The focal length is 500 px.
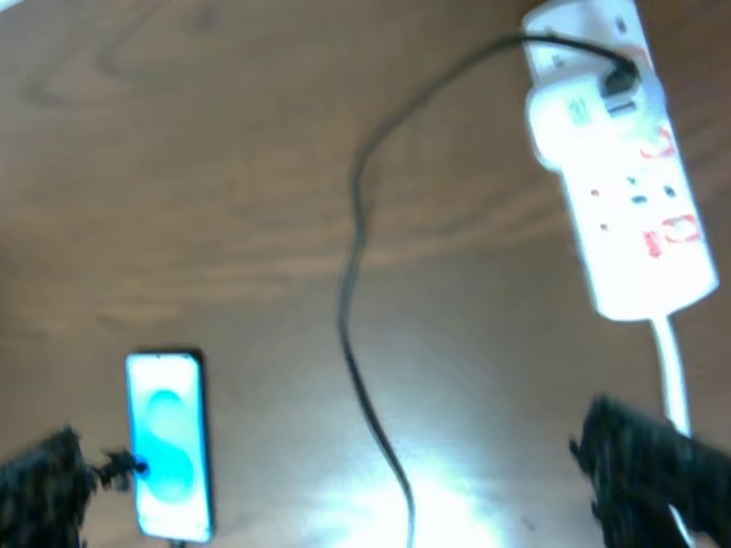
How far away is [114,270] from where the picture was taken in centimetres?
43.5

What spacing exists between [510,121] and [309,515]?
0.339 meters

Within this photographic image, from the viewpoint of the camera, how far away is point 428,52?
375 millimetres

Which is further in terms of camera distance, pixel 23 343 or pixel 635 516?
pixel 23 343

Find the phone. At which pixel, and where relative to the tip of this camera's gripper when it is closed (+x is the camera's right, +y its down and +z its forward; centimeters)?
(166,440), offset (-16.3, 11.1, 32.0)

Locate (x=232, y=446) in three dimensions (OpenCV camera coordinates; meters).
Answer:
(-0.113, 0.147, 0.409)

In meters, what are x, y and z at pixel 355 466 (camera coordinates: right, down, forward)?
(-0.008, 0.150, 0.386)

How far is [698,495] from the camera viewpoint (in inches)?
2.80

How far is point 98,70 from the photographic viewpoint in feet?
1.447

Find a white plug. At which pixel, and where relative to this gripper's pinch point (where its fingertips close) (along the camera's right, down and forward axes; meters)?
(568,114), offset (0.128, -0.128, 0.207)

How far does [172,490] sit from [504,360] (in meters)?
0.299

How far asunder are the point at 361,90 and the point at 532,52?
12.3 cm

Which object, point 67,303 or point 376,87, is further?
point 67,303

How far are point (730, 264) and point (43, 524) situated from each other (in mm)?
387

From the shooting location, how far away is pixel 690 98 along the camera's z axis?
34.1cm

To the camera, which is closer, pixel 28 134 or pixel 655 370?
pixel 655 370

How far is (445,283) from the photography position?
372 mm

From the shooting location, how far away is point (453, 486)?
0.370m

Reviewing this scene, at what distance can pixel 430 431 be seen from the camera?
0.374 meters
